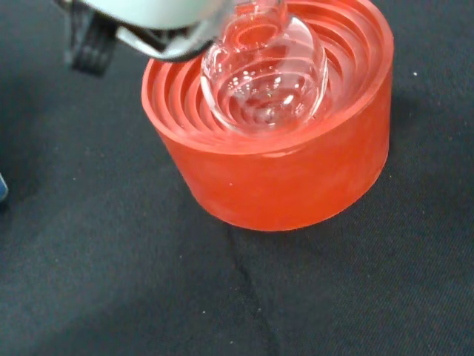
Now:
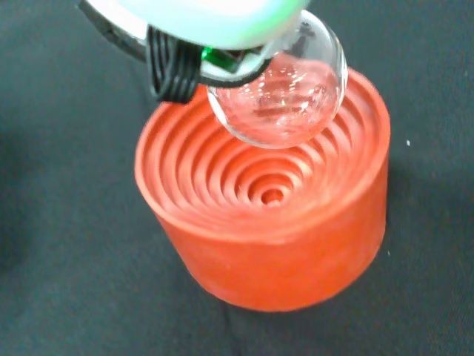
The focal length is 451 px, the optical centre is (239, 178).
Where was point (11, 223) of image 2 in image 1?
[25, 158]
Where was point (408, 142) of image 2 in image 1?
[415, 73]
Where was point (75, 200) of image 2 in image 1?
[86, 136]
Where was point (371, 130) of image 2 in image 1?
[373, 49]
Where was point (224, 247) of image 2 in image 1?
[225, 160]
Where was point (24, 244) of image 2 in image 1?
[38, 176]
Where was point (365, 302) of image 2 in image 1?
[364, 221]
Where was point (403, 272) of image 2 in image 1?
[403, 193]
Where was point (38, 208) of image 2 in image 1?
[51, 143]
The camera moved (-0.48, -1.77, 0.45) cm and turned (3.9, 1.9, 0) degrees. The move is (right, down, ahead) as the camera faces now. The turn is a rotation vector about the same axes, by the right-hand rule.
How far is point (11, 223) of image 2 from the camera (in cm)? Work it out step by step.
Match in image 1: (25, 158)
Lens distortion: small
Corrected for the turn = (25, 158) rotated by (-3.9, -1.9, 0) degrees = (7, 189)
Shift in y = 189 - 223 = -34 px
Pixels from centre = 189 - 178 = 11 px
Depth = (focal length * move down - pixels from centre * move ahead) / shift = (451 * (-1.77) - 11 * 0.45) / (-34) = (-798.27 - 4.95) / (-34) = -803.22 / (-34) = 23.6 cm
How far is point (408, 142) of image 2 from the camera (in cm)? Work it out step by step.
Match in image 1: (415, 73)
Lens distortion: small
Corrected for the turn = (415, 73) rotated by (-3.9, -1.9, 0) degrees = (396, 106)
Shift in y = 106 - 142 = -36 px
Pixels from centre = 106 - 178 = -72 px
Depth = (focal length * move down - pixels from centre * move ahead) / shift = (451 * (-1.77) - (-72) * 0.45) / (-36) = (-798.27 - (-32.4)) / (-36) = -765.87 / (-36) = 21.3 cm
